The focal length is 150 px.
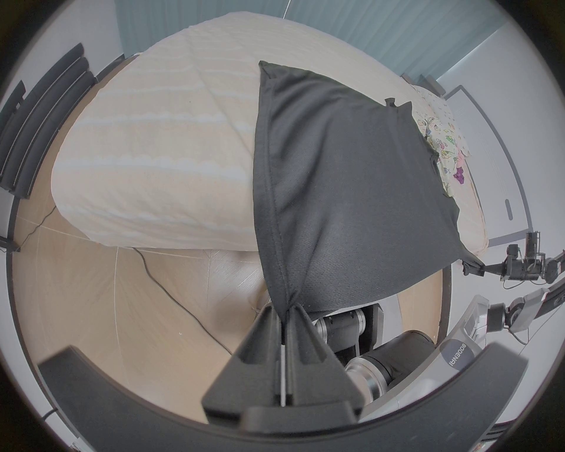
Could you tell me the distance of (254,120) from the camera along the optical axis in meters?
0.185

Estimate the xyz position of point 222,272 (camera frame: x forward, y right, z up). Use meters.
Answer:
(0.557, -0.227, -0.179)

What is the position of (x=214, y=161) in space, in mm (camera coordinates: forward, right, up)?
(157, -74, 72)

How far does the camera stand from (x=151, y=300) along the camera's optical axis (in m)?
0.452

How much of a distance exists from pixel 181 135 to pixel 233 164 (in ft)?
0.265

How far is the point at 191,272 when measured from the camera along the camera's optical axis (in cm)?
53.5

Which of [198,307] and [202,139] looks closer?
[202,139]

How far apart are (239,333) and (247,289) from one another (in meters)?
0.175

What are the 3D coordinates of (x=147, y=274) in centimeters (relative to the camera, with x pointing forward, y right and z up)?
(46.4, -52.0, -18.8)

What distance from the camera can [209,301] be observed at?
20.27 inches

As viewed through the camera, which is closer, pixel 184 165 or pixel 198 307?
pixel 184 165

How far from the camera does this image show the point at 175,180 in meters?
0.142

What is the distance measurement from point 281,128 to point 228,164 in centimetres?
8.4

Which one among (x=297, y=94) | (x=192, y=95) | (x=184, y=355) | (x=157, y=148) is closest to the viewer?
(x=157, y=148)

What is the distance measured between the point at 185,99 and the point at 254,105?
4.20 inches

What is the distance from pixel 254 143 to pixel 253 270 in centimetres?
50.3

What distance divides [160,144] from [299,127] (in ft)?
0.586

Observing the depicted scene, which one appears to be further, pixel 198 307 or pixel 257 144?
pixel 198 307

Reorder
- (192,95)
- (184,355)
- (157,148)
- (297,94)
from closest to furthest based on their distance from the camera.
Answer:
(157,148) → (192,95) → (297,94) → (184,355)

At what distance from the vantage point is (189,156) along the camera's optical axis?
148 millimetres

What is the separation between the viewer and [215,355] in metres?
0.451

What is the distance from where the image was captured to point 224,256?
0.577 m

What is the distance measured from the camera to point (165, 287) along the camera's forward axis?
0.485 metres
